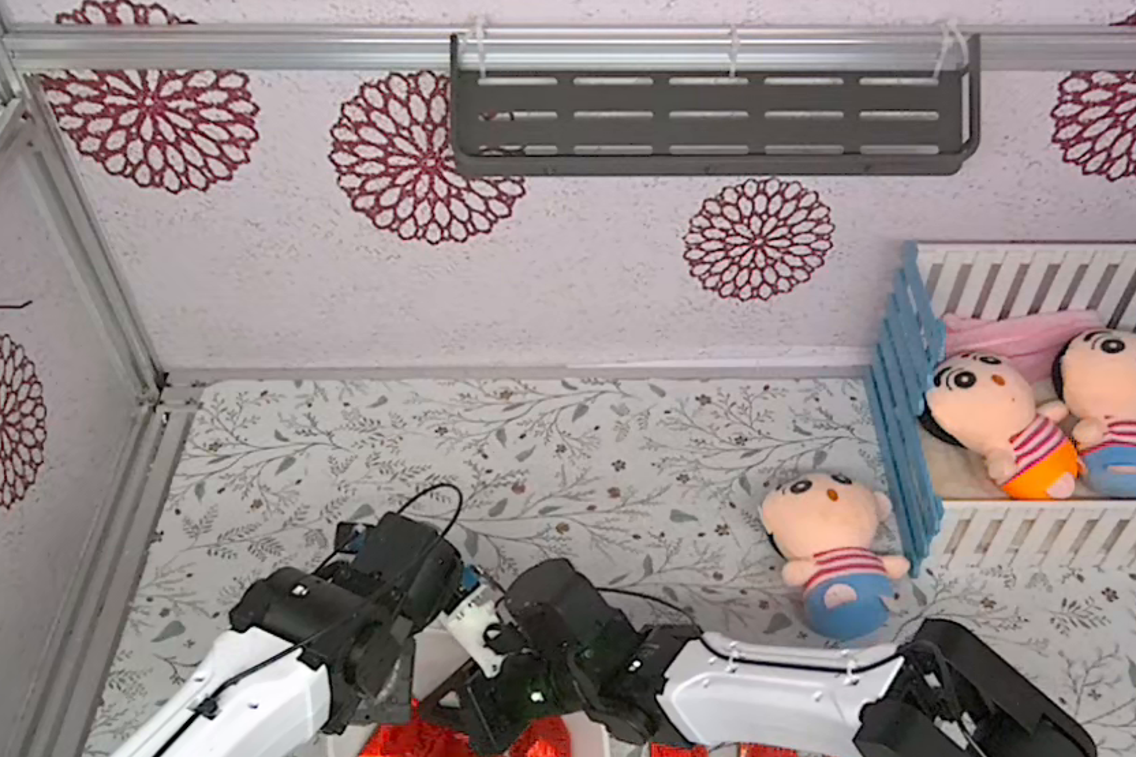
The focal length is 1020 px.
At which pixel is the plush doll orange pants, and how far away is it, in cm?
(985, 401), 103.5 cm
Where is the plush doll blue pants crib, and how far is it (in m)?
(1123, 383), 1.017 m
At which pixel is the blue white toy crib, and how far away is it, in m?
(1037, 408), 1.046 m
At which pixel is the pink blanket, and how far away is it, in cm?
(1037, 343), 112.2 cm
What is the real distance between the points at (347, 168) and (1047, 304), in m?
0.78
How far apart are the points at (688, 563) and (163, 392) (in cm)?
69.2
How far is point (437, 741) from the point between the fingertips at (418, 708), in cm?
3.4
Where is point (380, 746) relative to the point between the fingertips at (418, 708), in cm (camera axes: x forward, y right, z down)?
-3.1, -2.7, 2.5
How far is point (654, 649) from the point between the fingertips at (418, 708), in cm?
25.8
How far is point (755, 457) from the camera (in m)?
1.17
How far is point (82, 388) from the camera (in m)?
1.15
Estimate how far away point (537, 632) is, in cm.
74.2
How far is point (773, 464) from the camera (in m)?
1.16
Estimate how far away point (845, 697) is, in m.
0.57
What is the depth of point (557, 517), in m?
1.11
